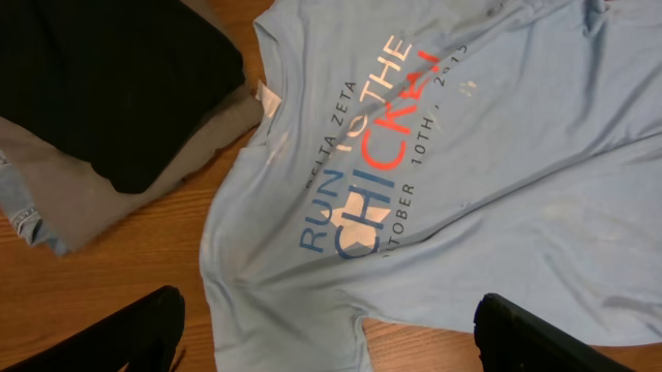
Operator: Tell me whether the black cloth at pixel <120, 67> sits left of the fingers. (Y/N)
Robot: Y
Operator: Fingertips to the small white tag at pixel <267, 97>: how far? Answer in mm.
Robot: 365 mm
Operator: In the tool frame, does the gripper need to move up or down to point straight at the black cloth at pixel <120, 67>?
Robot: up
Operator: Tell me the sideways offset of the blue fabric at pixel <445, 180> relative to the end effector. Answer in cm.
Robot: 14.5 cm to the right
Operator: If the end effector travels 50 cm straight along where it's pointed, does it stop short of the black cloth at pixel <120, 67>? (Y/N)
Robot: N
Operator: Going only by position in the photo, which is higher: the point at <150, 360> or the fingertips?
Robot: the fingertips
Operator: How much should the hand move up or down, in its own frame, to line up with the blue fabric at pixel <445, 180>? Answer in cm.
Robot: 11.1 cm down
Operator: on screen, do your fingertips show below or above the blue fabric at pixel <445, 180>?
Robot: below
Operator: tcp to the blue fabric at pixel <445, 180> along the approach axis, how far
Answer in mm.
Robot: 322 mm
